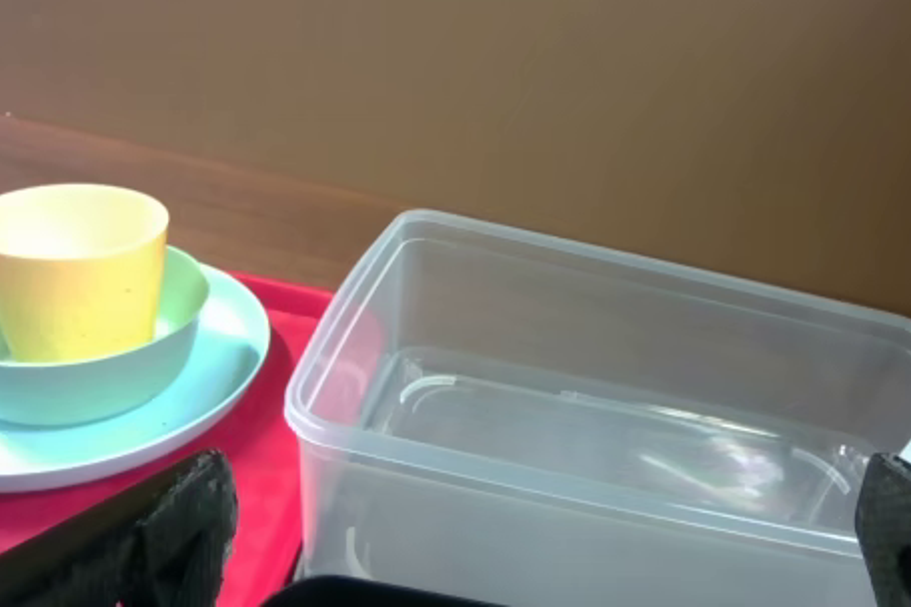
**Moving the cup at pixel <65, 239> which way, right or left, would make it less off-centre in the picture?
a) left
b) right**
b

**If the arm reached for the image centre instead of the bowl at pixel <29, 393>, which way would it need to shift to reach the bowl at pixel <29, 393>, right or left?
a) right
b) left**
b

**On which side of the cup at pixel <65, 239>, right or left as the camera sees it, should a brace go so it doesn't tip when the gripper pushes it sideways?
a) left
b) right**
a

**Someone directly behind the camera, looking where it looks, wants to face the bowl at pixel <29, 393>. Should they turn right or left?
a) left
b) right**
a

